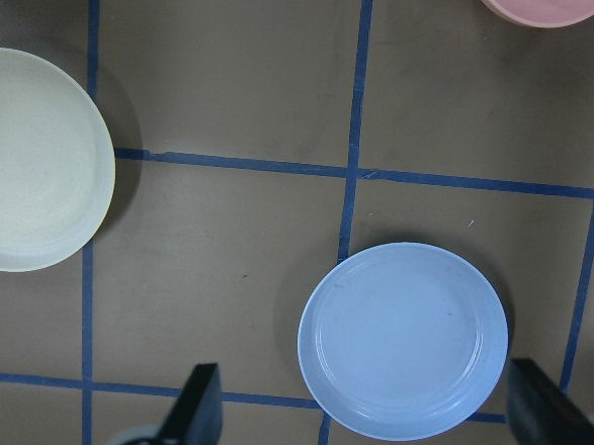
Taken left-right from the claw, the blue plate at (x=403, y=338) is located 64 mm right.
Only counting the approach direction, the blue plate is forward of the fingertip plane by 300 mm.
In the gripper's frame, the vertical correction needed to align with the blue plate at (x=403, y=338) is 107 mm down.
